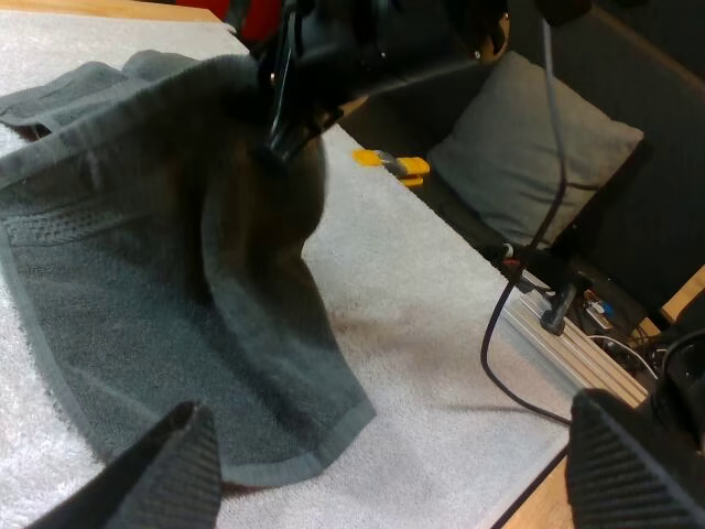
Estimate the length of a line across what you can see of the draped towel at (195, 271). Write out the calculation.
Physical size: about 18.5 cm
Opposite edges: (17, 305), (301, 251)
Size in the image = sqrt((301 - 17)^2 + (305 - 251)^2) = 289 px
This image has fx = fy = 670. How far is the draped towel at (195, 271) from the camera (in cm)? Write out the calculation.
Depth = focal length * physical size / size in the image = 670 * 18.5 / 289 = 42.9 cm
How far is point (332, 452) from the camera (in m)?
0.400
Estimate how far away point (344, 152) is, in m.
0.756
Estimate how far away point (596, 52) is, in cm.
123.4
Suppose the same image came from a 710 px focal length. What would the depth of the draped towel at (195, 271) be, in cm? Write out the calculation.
Depth = focal length * physical size / size in the image = 710 * 18.5 / 289 = 45.4 cm
